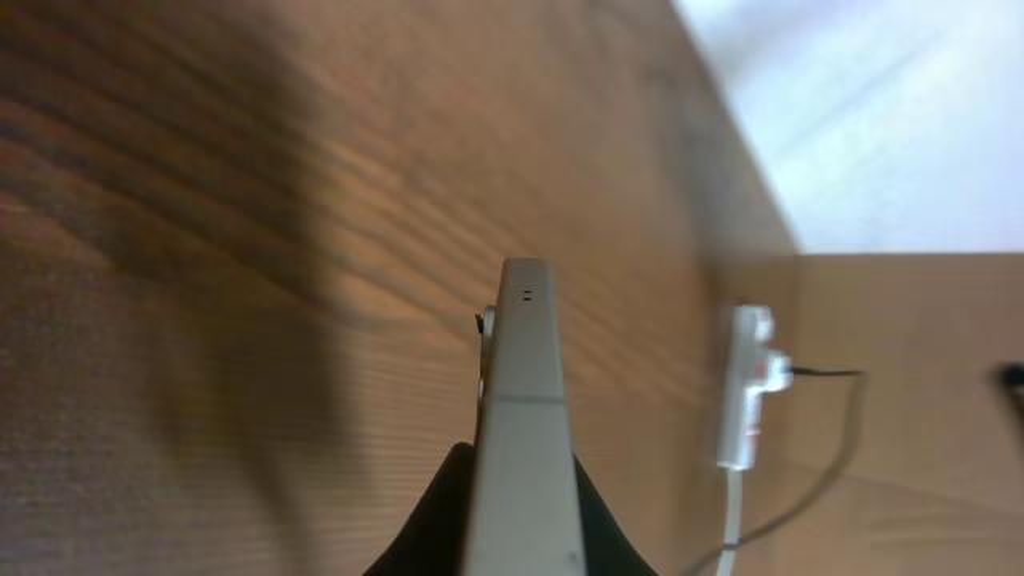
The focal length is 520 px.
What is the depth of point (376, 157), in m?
0.219
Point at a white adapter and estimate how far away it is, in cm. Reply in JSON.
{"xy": [759, 375], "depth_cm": 62.7}
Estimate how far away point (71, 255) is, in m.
0.141
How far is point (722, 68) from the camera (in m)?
0.547
